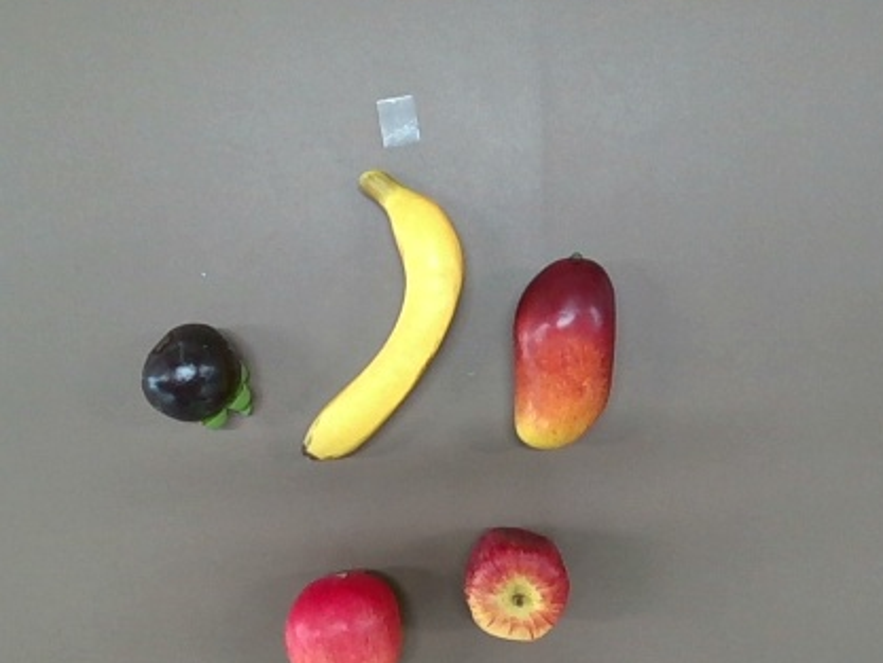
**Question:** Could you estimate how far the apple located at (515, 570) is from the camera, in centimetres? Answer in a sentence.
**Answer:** Looking through the camera, the apple located at (515, 570) is about 51.2 centimetres away.

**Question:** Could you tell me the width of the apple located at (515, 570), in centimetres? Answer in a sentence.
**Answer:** The apple located at (515, 570) is approximately 6.5 centimetres in width.

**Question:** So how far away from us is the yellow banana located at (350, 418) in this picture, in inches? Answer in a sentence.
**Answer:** Seen from the camera, the yellow banana located at (350, 418) lies at a depth of 20.6 inches.

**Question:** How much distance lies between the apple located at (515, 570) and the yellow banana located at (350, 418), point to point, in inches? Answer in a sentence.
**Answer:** The Euclidean distance from the apple located at (515, 570) to the yellow banana located at (350, 418) measures 5.6 inches.

